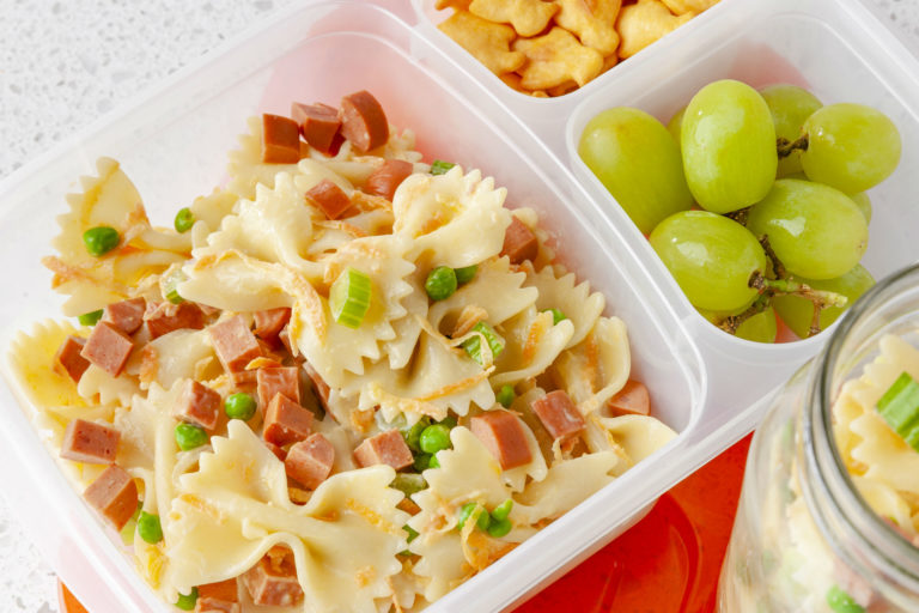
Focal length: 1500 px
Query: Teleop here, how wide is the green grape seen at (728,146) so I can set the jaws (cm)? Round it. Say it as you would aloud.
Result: Two centimetres.
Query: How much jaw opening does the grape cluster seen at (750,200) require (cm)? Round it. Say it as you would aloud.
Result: Seven centimetres.
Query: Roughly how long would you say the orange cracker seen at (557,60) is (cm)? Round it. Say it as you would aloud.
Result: Two centimetres.
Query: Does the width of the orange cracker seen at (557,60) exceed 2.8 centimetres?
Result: No.
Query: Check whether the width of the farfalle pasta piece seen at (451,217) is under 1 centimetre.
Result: No.
